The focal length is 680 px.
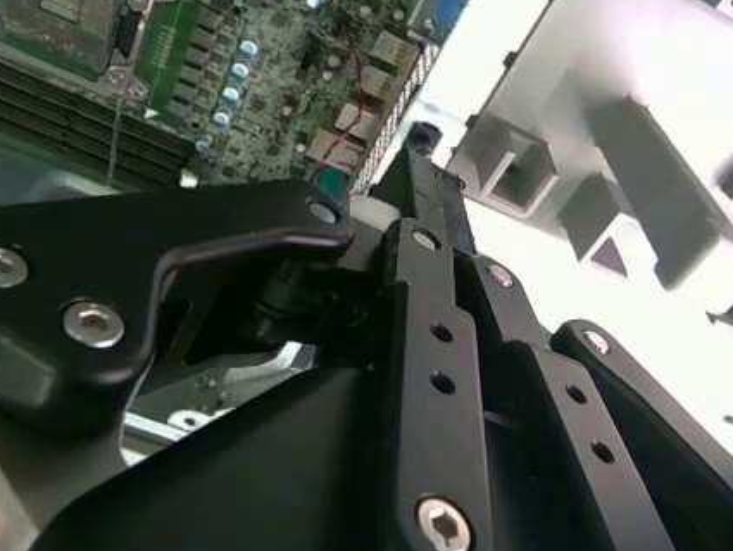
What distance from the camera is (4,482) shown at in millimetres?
65

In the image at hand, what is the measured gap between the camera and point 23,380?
0.218 ft

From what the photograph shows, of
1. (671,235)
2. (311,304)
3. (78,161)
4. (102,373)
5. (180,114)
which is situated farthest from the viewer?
(78,161)

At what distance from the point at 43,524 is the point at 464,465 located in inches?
1.61

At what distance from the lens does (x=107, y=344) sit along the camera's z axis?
7.0 cm

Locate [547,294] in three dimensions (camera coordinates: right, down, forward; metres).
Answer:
(0.116, 0.012, 0.437)

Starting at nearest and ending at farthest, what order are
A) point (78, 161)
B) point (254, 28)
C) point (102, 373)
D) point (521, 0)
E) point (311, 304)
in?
point (102, 373) < point (311, 304) < point (521, 0) < point (254, 28) < point (78, 161)

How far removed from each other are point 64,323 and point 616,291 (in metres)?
0.410

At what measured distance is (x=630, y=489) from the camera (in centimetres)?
8.0

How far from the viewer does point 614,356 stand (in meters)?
0.114

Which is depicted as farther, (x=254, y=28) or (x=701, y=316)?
(x=701, y=316)

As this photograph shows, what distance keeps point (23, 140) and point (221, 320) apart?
0.319 meters

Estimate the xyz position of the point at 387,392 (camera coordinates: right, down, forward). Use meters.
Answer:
(0.002, 0.014, 0.080)

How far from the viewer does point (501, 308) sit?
11.4cm

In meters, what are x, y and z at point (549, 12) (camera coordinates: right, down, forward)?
(0.091, -0.131, 0.330)

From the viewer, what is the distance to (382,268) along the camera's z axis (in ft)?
0.363

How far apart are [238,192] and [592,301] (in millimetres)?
374

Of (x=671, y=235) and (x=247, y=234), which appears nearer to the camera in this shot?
(x=247, y=234)

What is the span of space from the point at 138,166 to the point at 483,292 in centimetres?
30.2

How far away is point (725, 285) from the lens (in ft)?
0.822

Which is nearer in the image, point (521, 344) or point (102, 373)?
point (102, 373)

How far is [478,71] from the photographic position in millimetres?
183

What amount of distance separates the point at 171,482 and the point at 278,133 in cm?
31.0
